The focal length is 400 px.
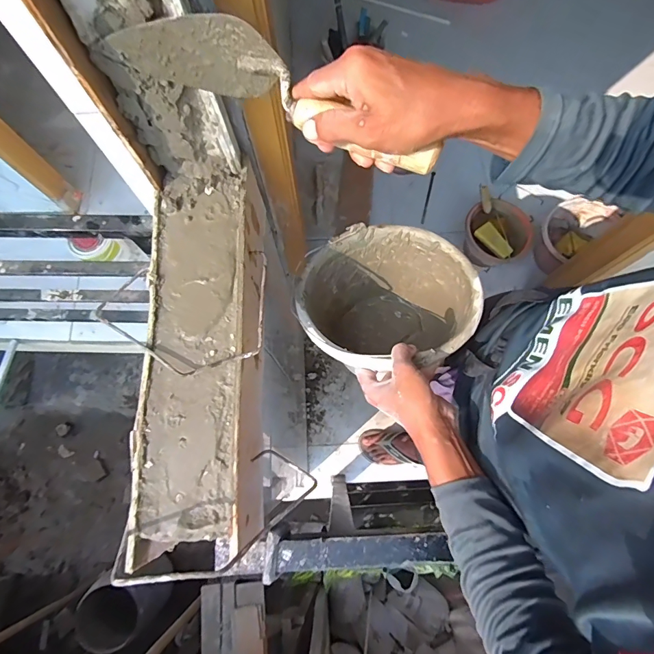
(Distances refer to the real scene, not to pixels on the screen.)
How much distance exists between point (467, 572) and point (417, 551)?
0.154 metres

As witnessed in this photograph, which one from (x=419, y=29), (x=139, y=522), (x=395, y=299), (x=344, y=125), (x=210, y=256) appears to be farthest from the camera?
(x=419, y=29)

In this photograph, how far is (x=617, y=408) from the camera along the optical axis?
0.236 m

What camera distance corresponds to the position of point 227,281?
1.595 ft

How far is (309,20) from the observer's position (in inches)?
74.31

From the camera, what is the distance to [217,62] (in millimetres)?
367

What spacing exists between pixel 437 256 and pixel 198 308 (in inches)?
14.58

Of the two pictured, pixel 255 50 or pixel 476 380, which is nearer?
pixel 255 50

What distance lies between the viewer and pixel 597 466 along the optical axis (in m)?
0.227

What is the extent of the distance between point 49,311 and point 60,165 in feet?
2.780

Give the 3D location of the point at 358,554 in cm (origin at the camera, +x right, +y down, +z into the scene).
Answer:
(4.1, 29.9, 53.3)

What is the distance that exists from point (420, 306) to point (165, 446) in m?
0.468

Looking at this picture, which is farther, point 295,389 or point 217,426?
point 295,389

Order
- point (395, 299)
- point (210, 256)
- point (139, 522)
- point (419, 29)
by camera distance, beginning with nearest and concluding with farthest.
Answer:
point (139, 522), point (210, 256), point (395, 299), point (419, 29)

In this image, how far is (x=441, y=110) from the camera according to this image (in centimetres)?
29.8

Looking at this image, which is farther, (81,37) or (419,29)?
(419,29)

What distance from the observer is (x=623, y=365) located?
0.248m

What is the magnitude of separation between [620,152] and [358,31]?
1.805m

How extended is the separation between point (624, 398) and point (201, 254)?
441 millimetres

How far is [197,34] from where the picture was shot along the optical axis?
0.340 metres

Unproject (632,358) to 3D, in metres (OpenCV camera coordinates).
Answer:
(0.185, 0.019, 0.245)

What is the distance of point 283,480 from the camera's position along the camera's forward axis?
1.337 meters

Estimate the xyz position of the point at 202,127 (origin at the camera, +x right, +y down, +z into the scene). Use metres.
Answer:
(-0.143, -0.230, 0.466)
